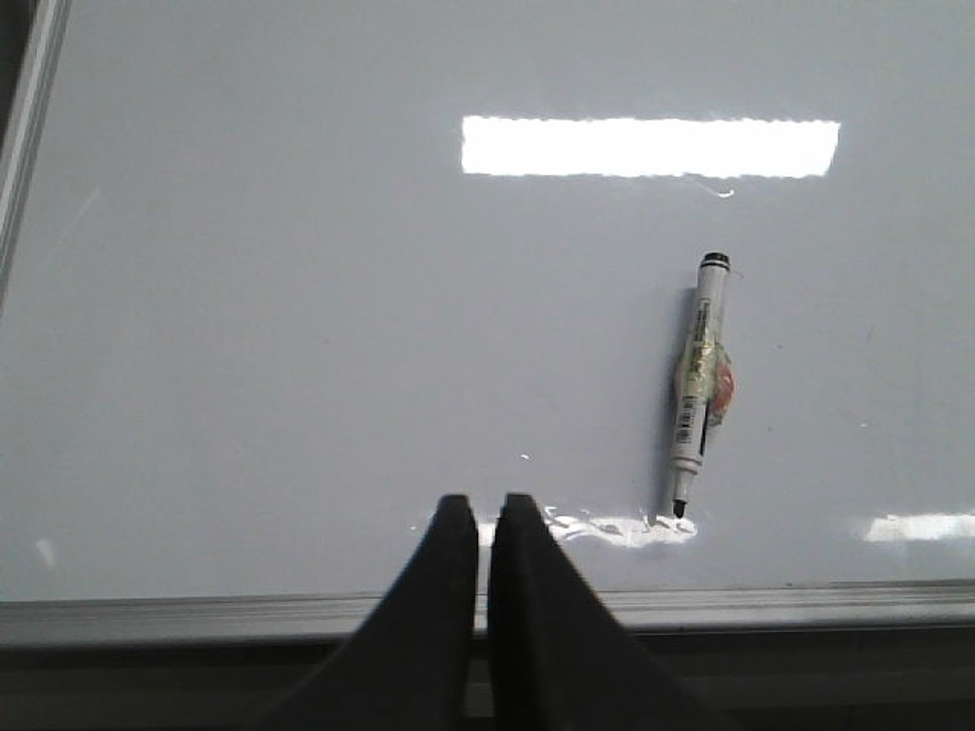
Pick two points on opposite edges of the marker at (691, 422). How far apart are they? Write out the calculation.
Actual span: about 13.8 cm
Opposite edges: (680, 517), (711, 254)
Span in the image = sqrt((711 - 680)^2 + (517 - 254)^2) = 265 px
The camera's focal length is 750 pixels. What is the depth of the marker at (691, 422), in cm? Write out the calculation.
Depth = focal length * actual span / span in the image = 750 * 13.8 / 265 = 39.1 cm
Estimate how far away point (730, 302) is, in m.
0.408
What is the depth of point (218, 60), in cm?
43.6
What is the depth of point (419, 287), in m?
0.393
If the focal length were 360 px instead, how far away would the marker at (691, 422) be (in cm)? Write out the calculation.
Depth = focal length * actual span / span in the image = 360 * 13.8 / 265 = 18.7 cm
